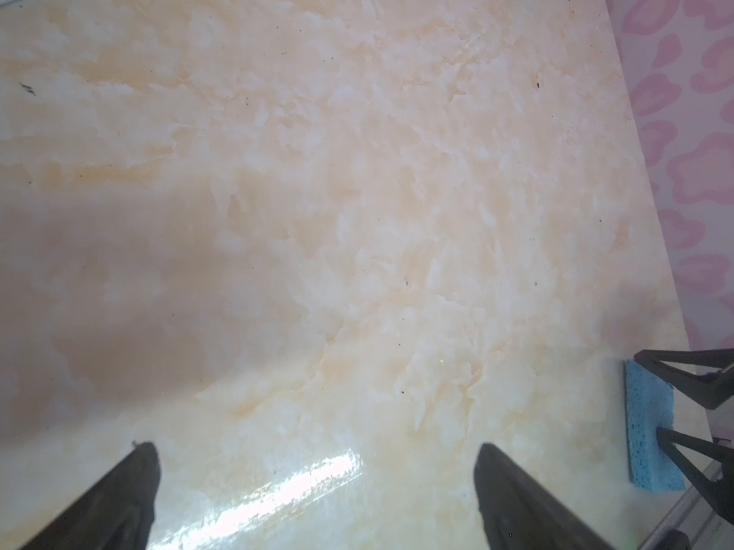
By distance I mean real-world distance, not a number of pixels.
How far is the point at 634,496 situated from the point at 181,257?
479 millimetres

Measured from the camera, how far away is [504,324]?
11.99 inches

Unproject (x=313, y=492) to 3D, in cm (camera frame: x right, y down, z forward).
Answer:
(-3.2, 11.6, 18.5)

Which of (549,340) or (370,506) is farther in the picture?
(549,340)

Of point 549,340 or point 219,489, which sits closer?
point 219,489

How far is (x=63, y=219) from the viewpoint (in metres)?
0.132

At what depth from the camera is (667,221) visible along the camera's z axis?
0.573 meters

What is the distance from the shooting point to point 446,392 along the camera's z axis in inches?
10.02

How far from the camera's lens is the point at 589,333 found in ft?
1.247

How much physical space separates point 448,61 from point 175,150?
25.9 centimetres

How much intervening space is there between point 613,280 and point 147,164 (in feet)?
1.578

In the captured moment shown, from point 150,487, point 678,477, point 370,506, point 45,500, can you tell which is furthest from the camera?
point 678,477

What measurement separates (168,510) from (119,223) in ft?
0.432

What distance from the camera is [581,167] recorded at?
42.7cm

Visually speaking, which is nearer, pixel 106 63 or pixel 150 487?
pixel 150 487

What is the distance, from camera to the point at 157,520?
139 mm

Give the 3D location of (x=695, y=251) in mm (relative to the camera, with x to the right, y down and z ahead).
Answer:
(463, -32, 556)

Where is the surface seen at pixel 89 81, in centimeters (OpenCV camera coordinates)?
(-14.1, -9.2, 14.5)

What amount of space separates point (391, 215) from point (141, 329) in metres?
0.176

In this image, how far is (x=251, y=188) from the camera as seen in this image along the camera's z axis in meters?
0.188

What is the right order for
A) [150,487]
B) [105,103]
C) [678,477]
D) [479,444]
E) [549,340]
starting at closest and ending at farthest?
[150,487], [105,103], [479,444], [549,340], [678,477]

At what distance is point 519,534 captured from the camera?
0.270ft

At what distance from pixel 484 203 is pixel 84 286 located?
0.301 metres
